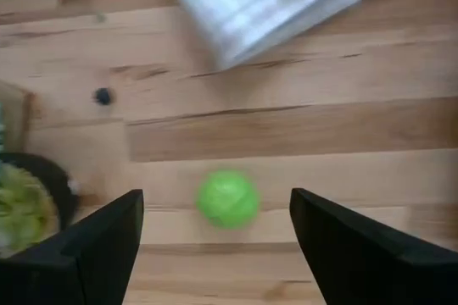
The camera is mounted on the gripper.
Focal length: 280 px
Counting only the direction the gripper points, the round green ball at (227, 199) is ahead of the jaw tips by 10 centimeters.
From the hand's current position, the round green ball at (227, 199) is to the right.
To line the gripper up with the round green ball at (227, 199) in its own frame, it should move 2 centimeters right and 6 centimeters down.
